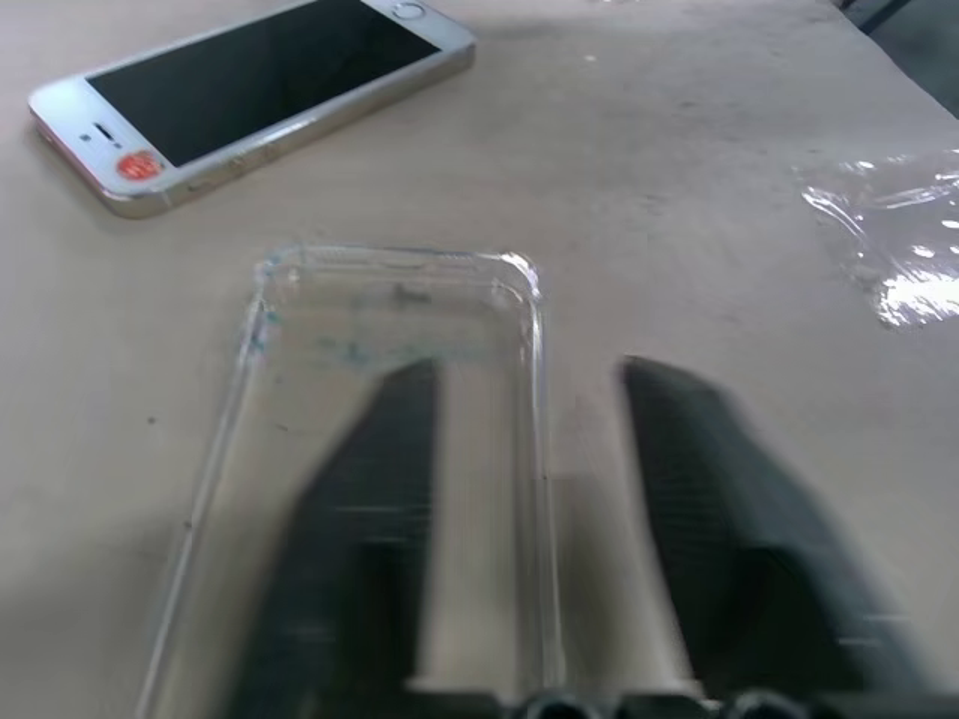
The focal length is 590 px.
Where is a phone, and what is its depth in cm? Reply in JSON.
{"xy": [158, 128], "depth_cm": 15.0}
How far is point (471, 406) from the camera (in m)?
0.11
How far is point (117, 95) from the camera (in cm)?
15.6
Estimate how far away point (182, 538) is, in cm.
9.5
